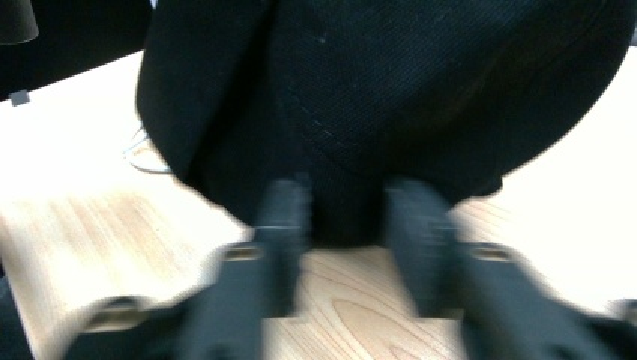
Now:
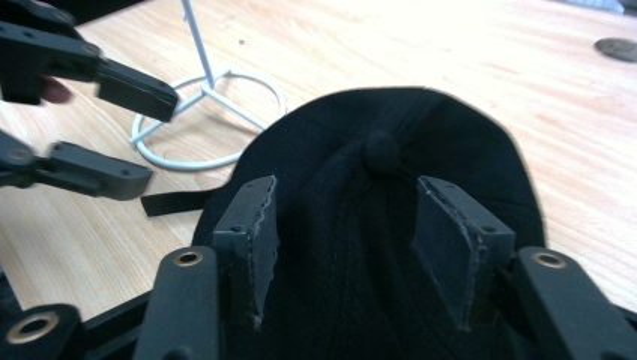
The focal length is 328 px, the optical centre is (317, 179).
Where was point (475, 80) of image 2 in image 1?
hidden
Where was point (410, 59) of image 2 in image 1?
hidden
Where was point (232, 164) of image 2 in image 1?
hidden
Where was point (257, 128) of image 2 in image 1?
hidden
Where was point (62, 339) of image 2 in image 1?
on the gripper
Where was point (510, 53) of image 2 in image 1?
hidden
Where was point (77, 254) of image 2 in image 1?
[58, 242]
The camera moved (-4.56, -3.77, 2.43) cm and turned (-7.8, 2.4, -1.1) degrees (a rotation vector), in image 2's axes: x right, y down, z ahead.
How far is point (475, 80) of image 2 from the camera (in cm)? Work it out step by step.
Match in image 1: hidden, so can't triangulate
Depth by eye ≈ 31.2 cm
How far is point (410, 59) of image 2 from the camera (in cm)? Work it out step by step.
Match in image 1: hidden, so can't triangulate
Depth by eye ≈ 34.1 cm
